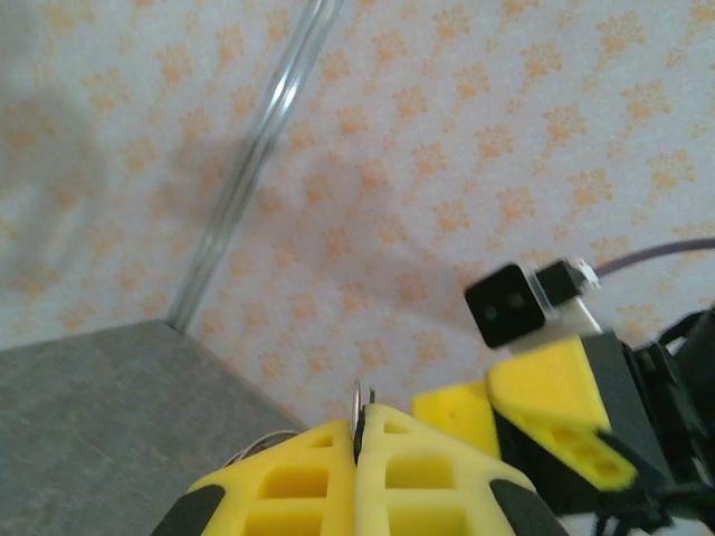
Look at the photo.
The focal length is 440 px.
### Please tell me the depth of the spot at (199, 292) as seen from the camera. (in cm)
About 80.2 cm

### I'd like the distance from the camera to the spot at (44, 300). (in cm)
About 56.4 cm

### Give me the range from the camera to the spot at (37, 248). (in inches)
About 20.4 in

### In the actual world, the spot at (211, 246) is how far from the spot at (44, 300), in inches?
About 10.8 in

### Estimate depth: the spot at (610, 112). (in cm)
About 57.5 cm

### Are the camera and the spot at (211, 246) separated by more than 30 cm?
Yes

